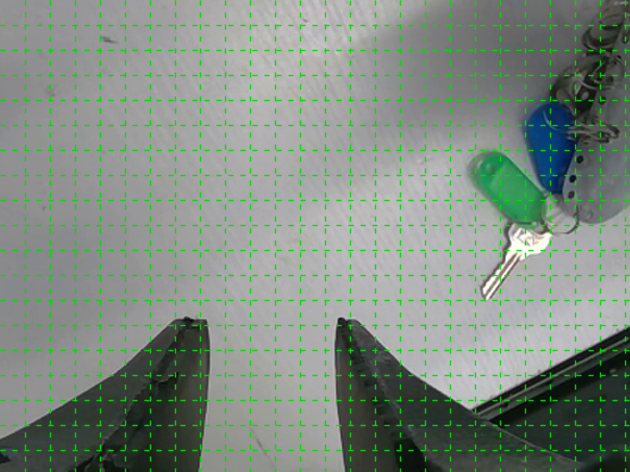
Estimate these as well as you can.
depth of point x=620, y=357 roughly 39.1 cm
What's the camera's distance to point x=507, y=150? roughly 33.6 cm
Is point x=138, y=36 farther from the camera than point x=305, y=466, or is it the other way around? point x=305, y=466
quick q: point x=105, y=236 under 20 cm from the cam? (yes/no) no
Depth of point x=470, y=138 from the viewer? roughly 33.1 cm
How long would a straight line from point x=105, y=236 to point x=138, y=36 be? roughly 9.7 cm
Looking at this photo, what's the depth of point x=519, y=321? roughly 37.0 cm
